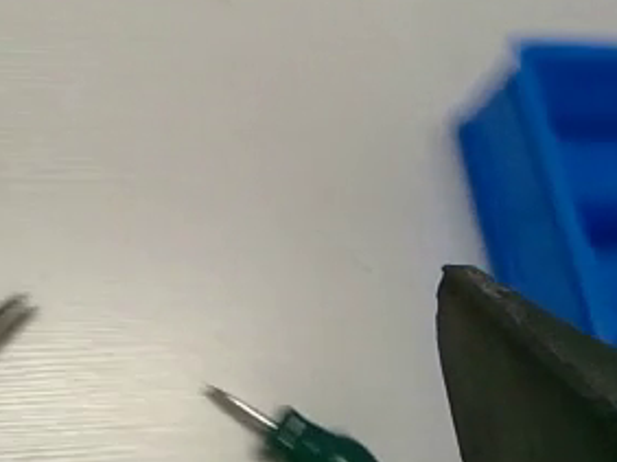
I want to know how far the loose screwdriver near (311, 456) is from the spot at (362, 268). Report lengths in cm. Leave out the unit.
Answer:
12.2
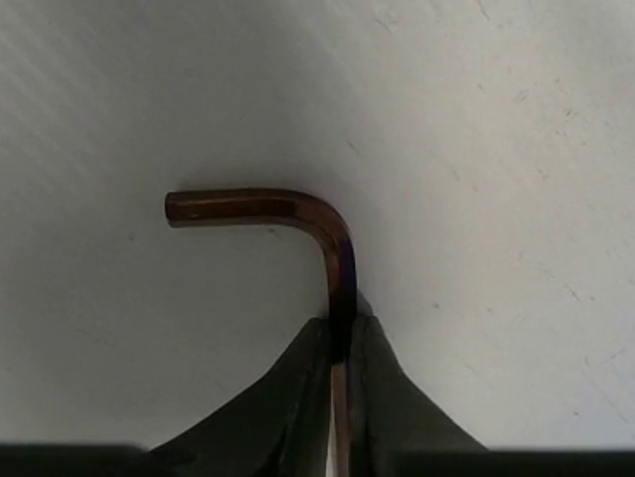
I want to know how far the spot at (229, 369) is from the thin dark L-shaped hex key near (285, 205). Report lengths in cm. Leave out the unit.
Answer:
4.5
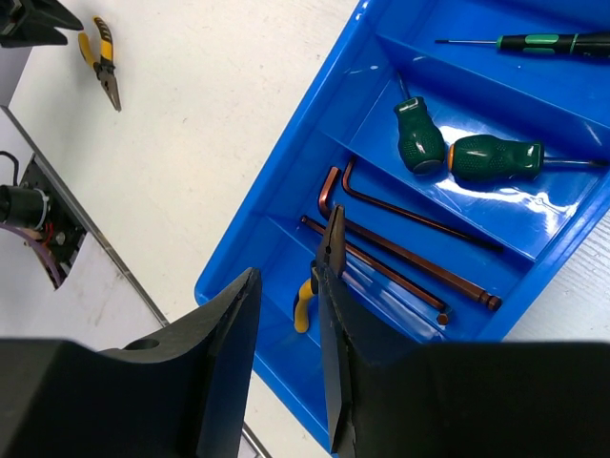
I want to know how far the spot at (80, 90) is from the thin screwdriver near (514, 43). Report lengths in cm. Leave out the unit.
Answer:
60.4
